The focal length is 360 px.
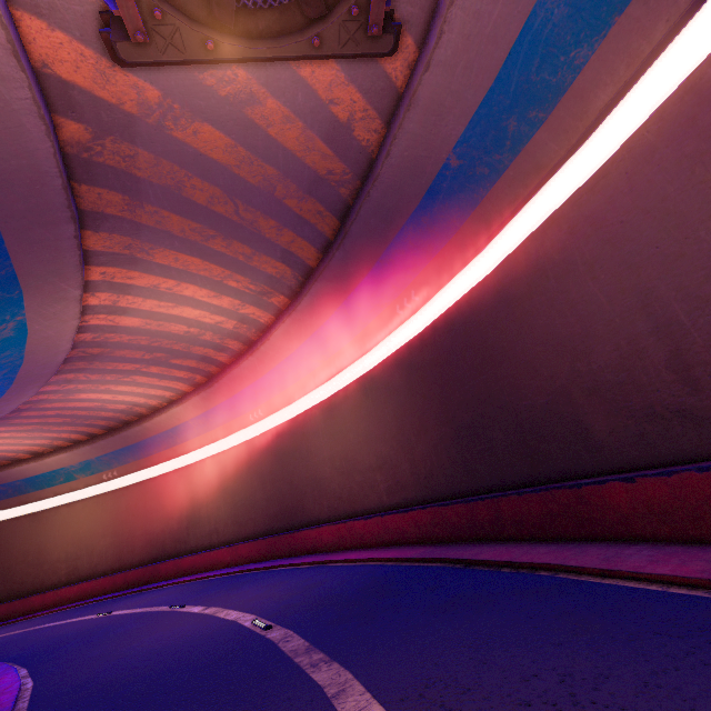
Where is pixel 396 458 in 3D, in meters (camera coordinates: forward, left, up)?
(15.66, -1.79, -4.53)

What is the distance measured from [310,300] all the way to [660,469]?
42.9 feet

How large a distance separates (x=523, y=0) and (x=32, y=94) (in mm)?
9861

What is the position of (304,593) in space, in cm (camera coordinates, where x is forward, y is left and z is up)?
(1122, 160, -752)

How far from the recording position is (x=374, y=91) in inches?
364

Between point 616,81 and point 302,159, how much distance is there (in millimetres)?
7730

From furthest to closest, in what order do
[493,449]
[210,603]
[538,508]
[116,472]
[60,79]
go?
[116,472] → [210,603] → [493,449] → [538,508] → [60,79]

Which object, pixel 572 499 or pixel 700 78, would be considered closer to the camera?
pixel 700 78

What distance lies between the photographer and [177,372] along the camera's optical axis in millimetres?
22141

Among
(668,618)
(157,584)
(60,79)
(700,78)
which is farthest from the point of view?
(157,584)

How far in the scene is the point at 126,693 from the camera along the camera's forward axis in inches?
275

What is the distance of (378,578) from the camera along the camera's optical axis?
1072cm

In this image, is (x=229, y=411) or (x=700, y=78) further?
(x=229, y=411)

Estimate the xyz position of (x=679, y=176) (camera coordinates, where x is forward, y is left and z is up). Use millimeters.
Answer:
(6641, -6049, 3351)

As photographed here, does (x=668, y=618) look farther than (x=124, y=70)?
No

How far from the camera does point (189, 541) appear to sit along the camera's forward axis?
85.6ft

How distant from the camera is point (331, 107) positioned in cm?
951

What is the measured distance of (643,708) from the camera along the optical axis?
3.31 m

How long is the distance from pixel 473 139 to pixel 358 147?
3293 mm

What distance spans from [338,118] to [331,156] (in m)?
1.14

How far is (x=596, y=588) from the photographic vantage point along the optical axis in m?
6.09

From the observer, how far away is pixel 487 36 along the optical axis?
763cm

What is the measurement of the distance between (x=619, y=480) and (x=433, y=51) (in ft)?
33.9
